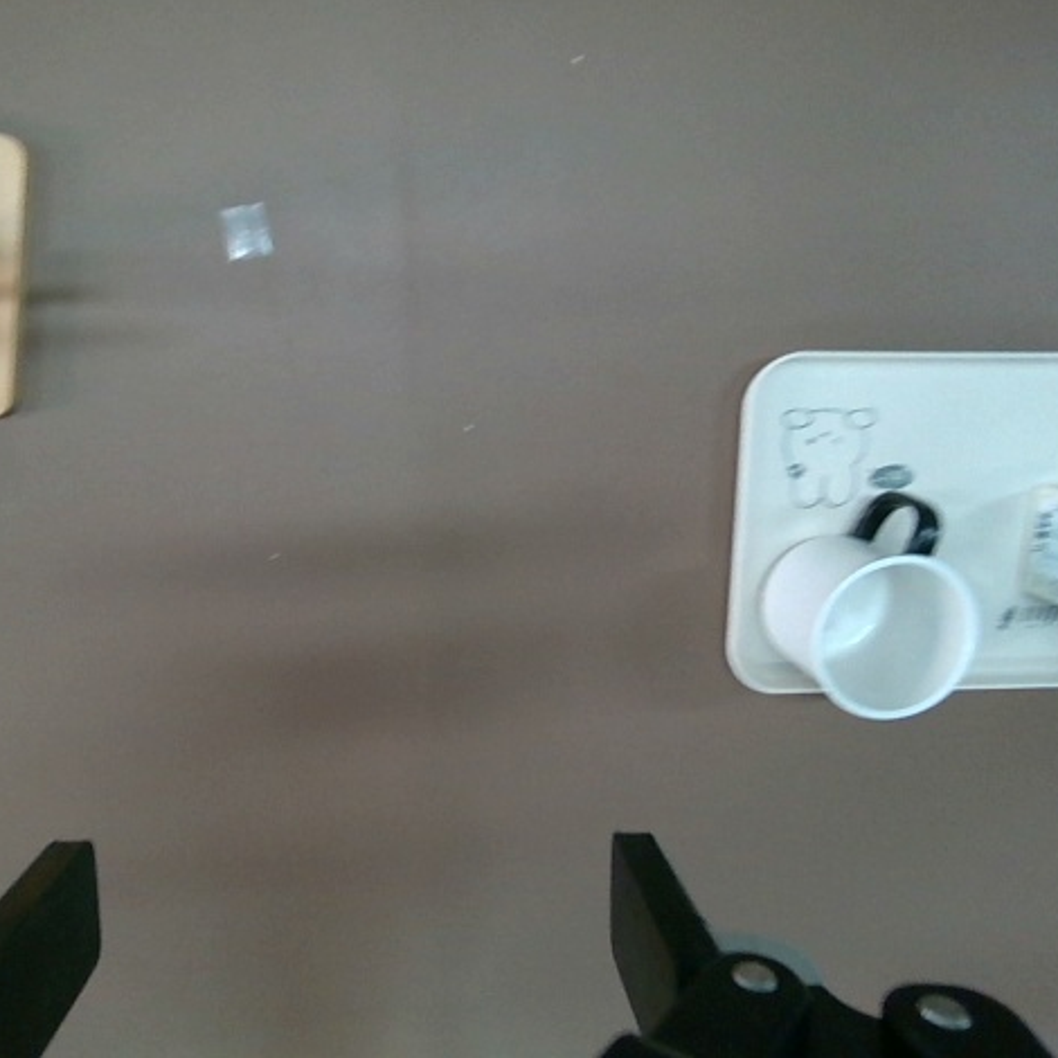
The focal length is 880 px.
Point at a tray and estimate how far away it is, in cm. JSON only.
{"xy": [960, 428], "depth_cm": 54.9}
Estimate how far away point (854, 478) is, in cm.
55.3
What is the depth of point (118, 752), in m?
0.56
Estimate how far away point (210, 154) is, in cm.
49.9
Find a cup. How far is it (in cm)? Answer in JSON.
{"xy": [881, 624], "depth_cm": 57.2}
